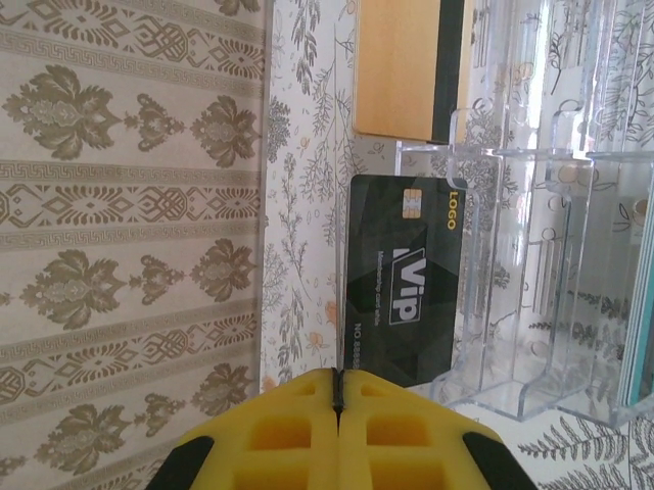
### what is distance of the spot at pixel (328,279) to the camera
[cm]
roughly 33 cm

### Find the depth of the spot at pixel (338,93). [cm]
roughly 31 cm

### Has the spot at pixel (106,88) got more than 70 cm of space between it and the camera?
no

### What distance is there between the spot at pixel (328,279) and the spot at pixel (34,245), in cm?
roughly 23 cm

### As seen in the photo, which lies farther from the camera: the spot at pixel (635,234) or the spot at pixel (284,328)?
the spot at pixel (284,328)

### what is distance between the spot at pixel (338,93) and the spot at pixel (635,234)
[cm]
roughly 22 cm

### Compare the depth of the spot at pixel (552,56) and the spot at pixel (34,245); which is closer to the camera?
the spot at pixel (552,56)

